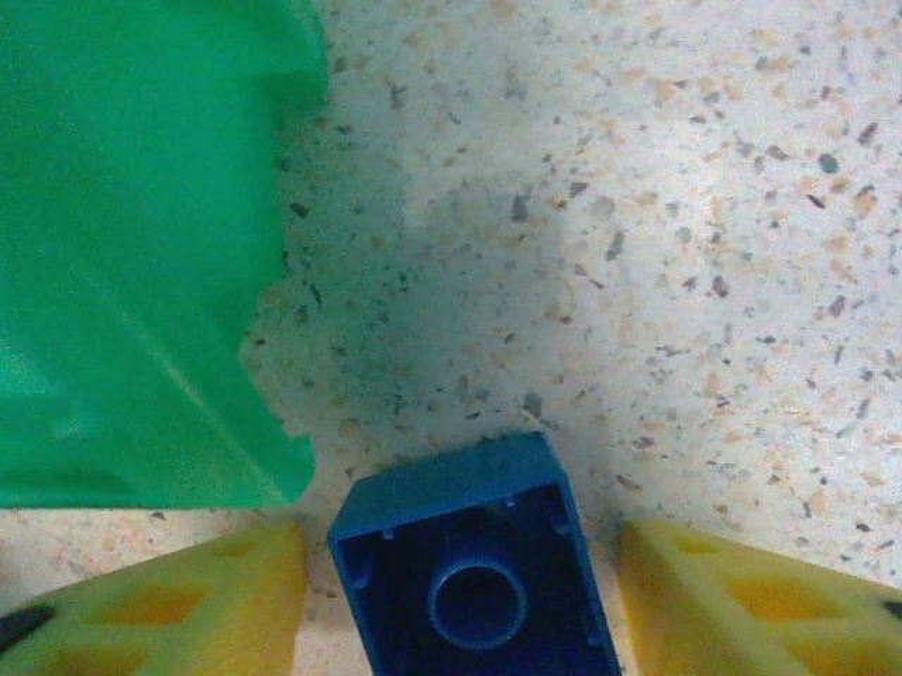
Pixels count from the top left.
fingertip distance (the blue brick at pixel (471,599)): 1.6 centimeters
